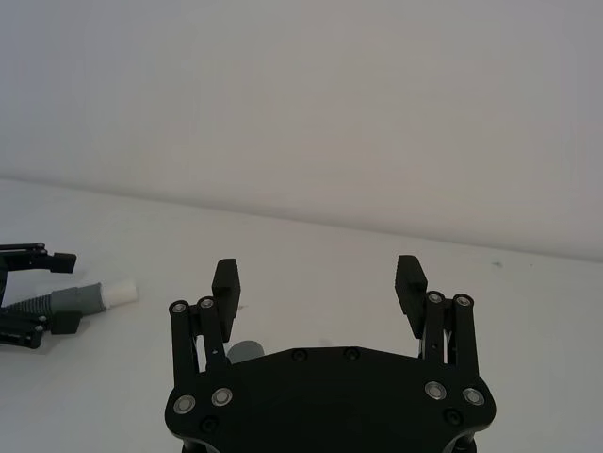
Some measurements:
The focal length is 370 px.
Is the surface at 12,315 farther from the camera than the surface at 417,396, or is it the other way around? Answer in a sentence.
For the surface at 12,315 versus the surface at 417,396, the deeper object is the surface at 12,315.
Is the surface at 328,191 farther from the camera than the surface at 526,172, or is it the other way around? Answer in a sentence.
For the surface at 328,191 versus the surface at 526,172, the deeper object is the surface at 328,191.
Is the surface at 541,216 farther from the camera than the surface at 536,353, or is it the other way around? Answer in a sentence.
For the surface at 541,216 versus the surface at 536,353, the deeper object is the surface at 541,216.
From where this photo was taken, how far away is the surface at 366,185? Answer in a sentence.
The surface at 366,185 has a depth from the camera of 403 millimetres.
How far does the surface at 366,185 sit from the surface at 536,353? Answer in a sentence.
The segment joining the surface at 536,353 and the surface at 366,185 has a length of 218 millimetres.
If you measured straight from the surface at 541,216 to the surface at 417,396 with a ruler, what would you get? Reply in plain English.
Straight-line distance, the surface at 541,216 to the surface at 417,396: 348 millimetres.
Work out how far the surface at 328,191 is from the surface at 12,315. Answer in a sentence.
Taking depth into account, the surface at 328,191 and the surface at 12,315 are 301 millimetres apart.
